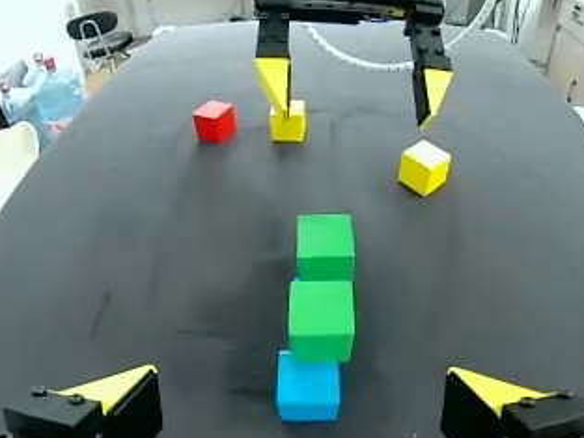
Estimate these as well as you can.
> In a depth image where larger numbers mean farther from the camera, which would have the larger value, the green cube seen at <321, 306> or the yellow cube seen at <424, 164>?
the yellow cube
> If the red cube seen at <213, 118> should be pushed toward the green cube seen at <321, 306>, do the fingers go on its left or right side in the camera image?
left
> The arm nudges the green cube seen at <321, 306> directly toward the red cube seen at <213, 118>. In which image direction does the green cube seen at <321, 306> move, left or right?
left
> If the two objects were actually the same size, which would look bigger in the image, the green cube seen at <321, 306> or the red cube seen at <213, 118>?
the green cube
